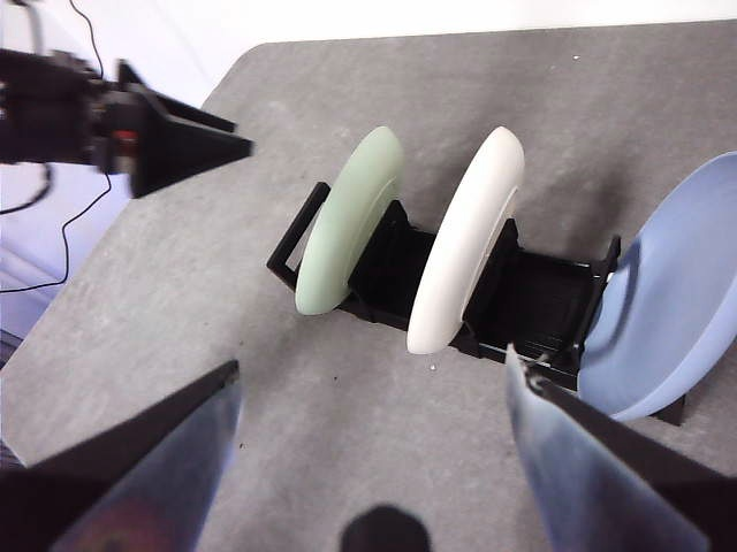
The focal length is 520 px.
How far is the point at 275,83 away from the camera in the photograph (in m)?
0.90

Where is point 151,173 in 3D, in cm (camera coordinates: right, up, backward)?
(-14.4, 6.5, -33.2)

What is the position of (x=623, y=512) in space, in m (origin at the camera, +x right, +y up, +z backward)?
(0.039, -0.038, -0.083)

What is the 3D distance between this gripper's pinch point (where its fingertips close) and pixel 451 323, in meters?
0.27

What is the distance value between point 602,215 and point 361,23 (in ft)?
1.77

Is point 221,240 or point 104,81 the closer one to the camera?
point 104,81

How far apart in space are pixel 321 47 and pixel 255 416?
25.32 inches

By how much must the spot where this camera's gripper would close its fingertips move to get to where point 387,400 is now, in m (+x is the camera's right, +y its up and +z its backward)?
(0.010, -0.097, -0.368)

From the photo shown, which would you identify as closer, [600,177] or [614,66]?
[600,177]

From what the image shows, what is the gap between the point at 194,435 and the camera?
0.327 feet

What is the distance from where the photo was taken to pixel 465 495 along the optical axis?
1.410 ft

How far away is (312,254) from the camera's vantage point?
0.43 meters

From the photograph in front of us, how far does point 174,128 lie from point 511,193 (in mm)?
235

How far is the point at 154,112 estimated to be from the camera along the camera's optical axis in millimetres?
321

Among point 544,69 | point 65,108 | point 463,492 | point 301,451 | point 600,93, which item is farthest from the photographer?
point 544,69

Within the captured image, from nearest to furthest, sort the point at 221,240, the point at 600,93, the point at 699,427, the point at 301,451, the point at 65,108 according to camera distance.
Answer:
the point at 65,108 → the point at 699,427 → the point at 301,451 → the point at 600,93 → the point at 221,240

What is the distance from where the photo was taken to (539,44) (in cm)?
67.4

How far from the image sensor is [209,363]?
620 millimetres

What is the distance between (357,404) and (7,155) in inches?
13.74

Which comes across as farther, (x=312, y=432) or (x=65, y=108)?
(x=312, y=432)

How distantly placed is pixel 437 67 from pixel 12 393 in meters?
0.76

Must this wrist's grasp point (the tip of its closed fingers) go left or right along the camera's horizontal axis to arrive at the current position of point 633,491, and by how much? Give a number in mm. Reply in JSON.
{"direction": "right", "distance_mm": 40}

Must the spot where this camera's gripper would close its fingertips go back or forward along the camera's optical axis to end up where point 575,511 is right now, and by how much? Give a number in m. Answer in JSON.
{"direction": "back", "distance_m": 0.036}

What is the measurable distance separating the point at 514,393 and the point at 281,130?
0.76 metres

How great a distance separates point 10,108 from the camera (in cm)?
29.2

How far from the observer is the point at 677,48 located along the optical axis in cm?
57.7

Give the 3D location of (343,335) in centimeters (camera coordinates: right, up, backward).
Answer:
(-3.7, -6.6, -56.4)
